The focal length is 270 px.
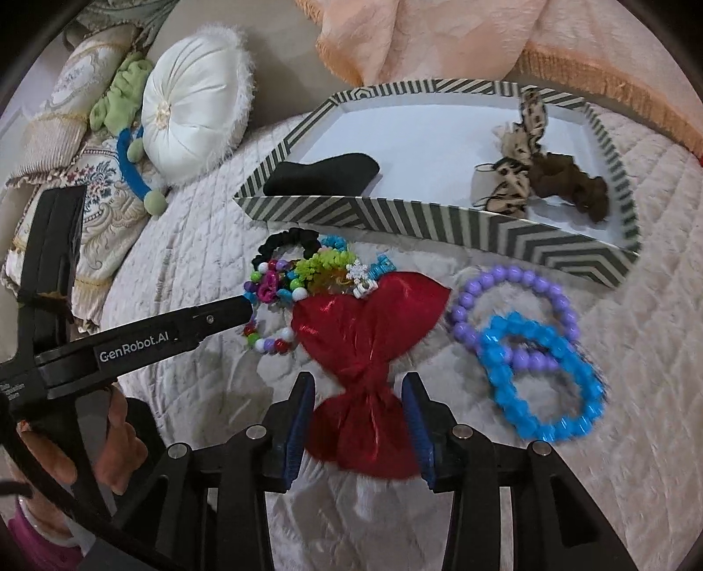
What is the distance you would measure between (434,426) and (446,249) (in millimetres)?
118

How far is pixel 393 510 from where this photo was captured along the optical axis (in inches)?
4.18

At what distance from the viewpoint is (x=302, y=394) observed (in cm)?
10.1

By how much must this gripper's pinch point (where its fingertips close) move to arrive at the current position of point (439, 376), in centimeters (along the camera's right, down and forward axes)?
(4.2, -0.4, 0.2)

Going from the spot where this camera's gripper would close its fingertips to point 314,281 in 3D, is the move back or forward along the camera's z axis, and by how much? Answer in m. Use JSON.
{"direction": "forward", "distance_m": 0.036}

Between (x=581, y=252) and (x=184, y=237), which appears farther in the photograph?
(x=184, y=237)

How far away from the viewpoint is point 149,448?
18.9cm

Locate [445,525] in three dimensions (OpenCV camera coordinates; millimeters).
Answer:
(43, 101, 93)

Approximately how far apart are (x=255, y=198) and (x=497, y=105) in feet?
0.94

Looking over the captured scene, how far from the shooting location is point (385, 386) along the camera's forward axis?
0.12 metres

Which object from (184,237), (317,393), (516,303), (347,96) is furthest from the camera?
(184,237)

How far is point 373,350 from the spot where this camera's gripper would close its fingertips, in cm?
2.0

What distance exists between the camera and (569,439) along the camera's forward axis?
0.288 feet

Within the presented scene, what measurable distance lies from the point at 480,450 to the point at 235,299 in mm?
159

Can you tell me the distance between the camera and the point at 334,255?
6.12 inches

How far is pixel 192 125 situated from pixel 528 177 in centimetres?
54.3

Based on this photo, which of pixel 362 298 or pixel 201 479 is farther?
pixel 362 298

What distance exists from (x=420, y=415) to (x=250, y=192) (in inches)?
10.48

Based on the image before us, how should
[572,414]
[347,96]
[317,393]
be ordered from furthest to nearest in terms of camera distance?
[347,96] > [317,393] > [572,414]

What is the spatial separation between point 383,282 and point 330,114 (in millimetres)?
304

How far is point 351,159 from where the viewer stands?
0.20 meters

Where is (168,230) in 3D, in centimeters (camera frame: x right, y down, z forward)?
(-34.0, -14.9, 39.6)

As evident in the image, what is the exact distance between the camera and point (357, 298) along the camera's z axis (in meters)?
0.15

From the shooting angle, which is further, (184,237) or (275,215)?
(184,237)

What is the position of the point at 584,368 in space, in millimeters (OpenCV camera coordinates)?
(105, 26, 88)

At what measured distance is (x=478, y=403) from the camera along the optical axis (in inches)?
4.60

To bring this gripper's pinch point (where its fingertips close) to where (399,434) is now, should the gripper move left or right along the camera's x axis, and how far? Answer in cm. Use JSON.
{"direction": "right", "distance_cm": 2.0}
